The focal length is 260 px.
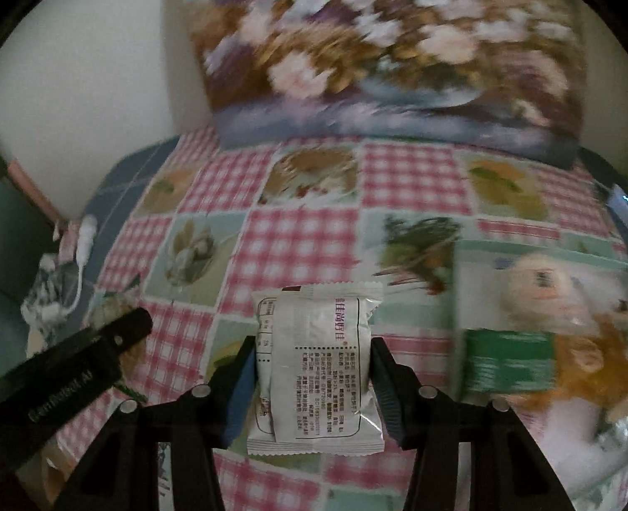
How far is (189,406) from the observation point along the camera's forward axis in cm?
6.2

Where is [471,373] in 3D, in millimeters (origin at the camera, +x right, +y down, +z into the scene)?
(94, 69, 120)

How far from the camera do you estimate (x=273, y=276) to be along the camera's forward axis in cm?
23.6

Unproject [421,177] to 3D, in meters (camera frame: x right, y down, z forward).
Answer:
(0.124, -0.092, 0.270)

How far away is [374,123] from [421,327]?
27.1cm

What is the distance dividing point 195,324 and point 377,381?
0.633ft

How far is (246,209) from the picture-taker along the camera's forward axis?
0.958 ft

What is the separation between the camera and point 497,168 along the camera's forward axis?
0.261 metres

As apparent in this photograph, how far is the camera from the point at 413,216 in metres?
0.242

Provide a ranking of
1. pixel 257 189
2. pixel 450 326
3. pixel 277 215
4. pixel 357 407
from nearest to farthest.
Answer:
pixel 357 407
pixel 450 326
pixel 277 215
pixel 257 189

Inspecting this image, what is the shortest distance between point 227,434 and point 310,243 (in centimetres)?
20.0

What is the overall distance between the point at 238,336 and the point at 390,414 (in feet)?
0.543

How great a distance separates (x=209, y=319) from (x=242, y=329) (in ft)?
0.124

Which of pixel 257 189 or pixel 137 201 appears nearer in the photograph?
pixel 257 189

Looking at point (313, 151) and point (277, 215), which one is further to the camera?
point (313, 151)

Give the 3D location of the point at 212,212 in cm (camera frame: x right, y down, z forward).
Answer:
(-12.7, -5.5, 30.3)

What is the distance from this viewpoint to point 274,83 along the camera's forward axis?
300 millimetres

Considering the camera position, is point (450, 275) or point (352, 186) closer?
point (450, 275)

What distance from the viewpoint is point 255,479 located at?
13.8 centimetres

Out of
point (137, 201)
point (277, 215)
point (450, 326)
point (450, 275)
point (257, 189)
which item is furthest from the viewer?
point (137, 201)

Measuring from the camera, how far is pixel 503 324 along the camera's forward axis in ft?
0.486

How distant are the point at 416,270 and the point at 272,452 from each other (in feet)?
0.586

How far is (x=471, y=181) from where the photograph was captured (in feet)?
0.838
